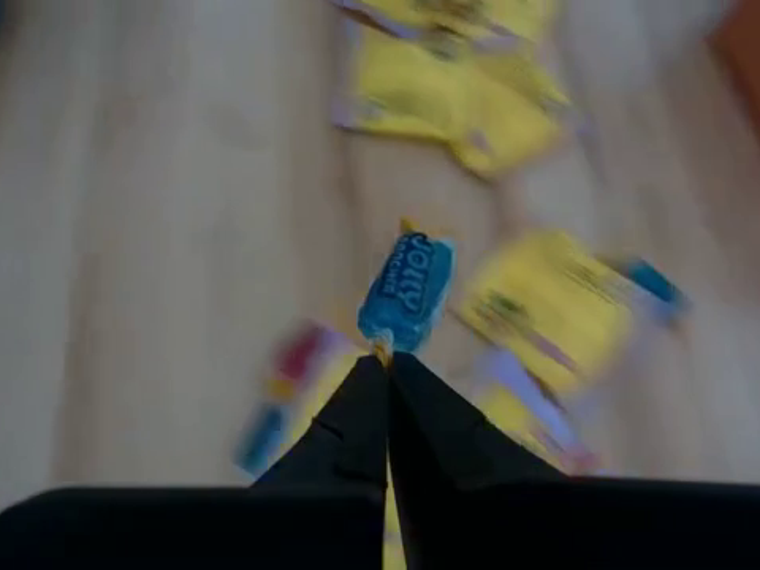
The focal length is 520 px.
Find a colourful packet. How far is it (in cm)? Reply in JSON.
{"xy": [404, 86], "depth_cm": 28.6}
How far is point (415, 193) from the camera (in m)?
0.275
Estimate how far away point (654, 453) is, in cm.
24.0
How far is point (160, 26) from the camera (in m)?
0.295
